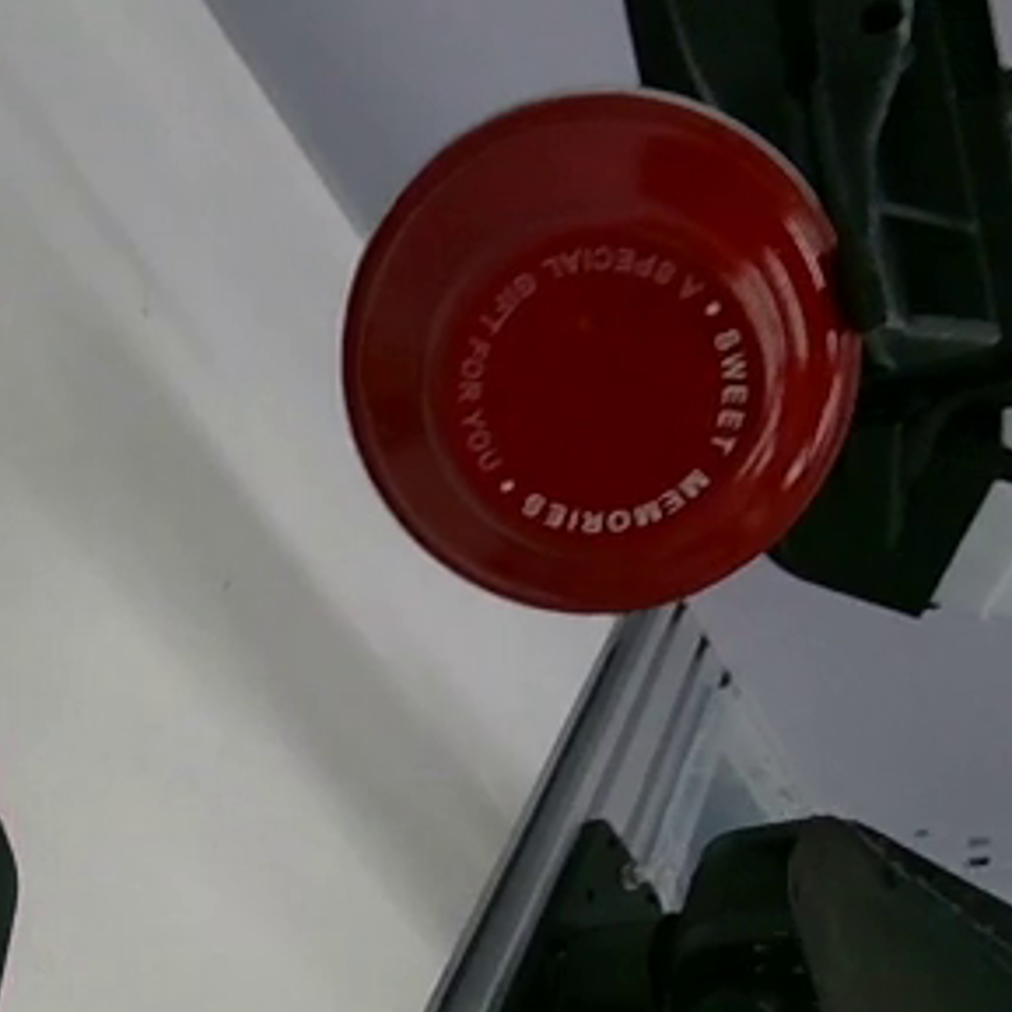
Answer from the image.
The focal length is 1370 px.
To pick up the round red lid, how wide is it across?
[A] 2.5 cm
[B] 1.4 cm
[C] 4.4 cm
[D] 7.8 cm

[D]

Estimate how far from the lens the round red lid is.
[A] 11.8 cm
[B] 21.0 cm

[B]

